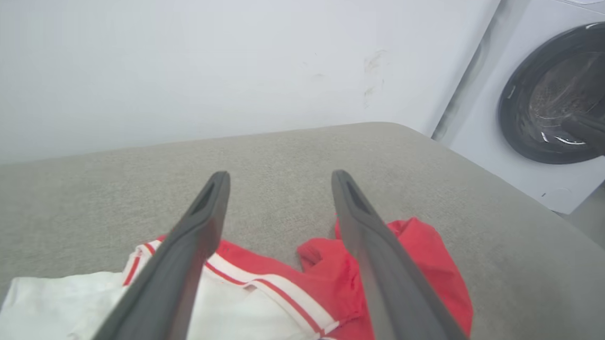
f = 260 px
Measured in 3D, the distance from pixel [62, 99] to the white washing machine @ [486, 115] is 51.7 in.
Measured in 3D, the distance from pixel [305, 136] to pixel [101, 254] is 14.6 in.
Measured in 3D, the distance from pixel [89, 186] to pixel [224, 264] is 7.6 in.
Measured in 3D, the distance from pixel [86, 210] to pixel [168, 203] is 3.1 in.
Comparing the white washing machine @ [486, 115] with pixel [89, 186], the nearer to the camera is pixel [89, 186].
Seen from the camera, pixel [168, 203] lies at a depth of 11.0 in.
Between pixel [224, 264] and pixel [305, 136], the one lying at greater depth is pixel [305, 136].
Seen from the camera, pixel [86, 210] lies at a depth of 9.8 in.
